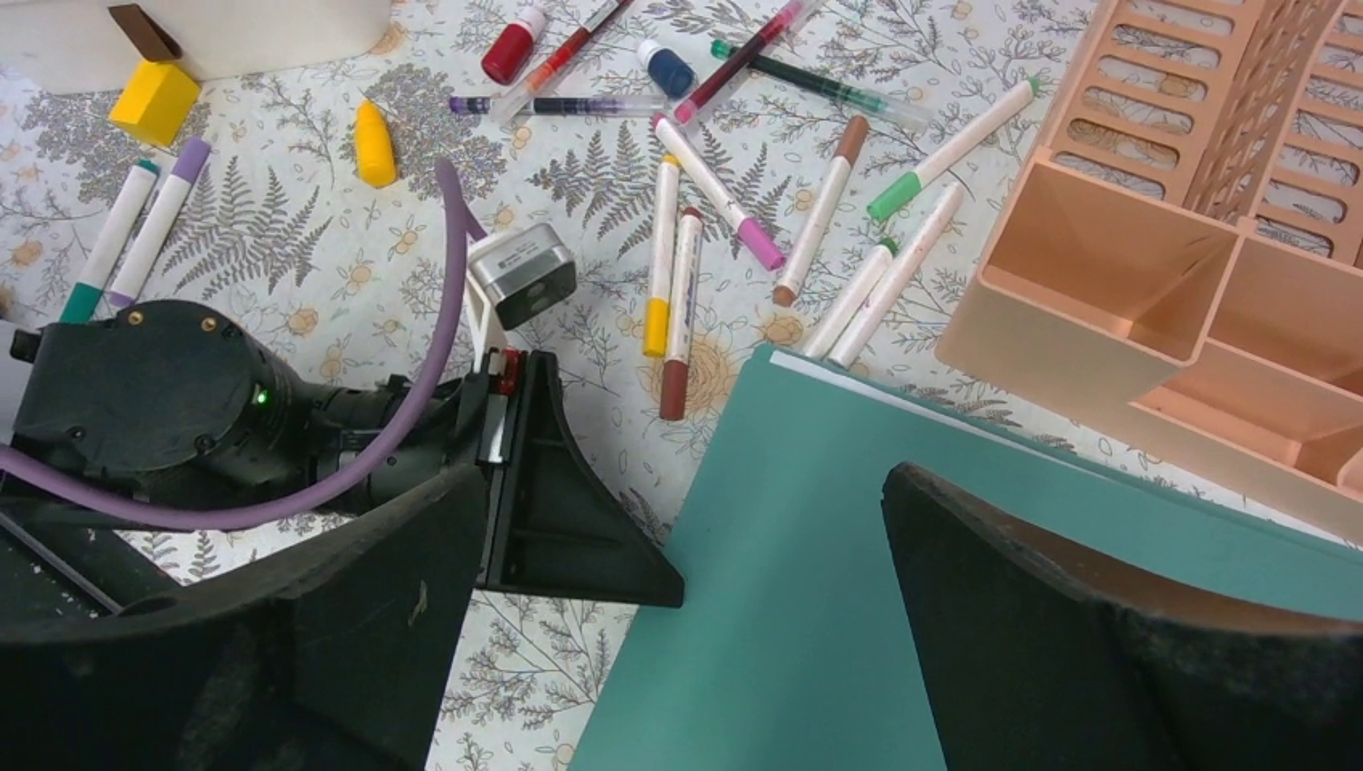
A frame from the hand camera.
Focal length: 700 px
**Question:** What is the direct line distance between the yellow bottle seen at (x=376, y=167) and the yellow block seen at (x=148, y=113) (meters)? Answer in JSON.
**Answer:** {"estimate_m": 0.173}

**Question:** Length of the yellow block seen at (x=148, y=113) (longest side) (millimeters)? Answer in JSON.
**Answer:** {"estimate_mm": 55}

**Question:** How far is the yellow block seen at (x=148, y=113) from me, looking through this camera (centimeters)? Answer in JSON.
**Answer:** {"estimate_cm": 45.4}

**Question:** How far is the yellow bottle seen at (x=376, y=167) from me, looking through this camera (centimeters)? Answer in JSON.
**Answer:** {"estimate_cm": 42.6}

